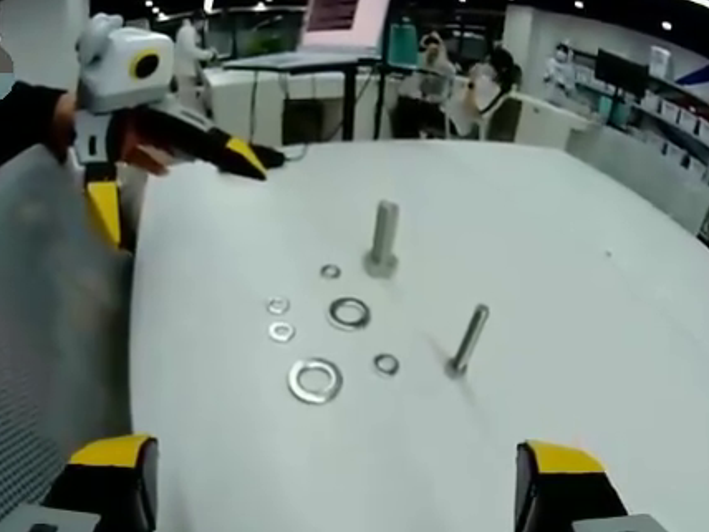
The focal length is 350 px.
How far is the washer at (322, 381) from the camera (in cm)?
23.8
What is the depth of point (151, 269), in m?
0.32
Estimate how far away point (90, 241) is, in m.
0.29
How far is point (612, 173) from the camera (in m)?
0.78
